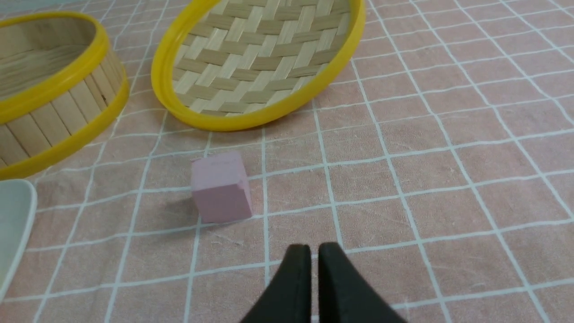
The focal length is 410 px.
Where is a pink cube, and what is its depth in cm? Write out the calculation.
Pixel: (220, 182)
Edge pixels: (214, 155), (226, 221)
Size in the image = √((226 − 214)² + (221 − 155)²) = 67 px
Real size ≈ 4.7 cm
Depth = focal length × real size ÷ size in the image = 410 × 4.7 ÷ 67 = 28.8 cm
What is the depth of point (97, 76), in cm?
37.9
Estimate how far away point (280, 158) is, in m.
0.324
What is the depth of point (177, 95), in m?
0.407
